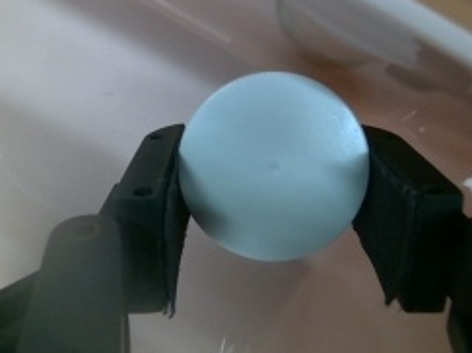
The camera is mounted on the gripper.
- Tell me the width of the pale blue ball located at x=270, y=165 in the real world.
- 1.5 in
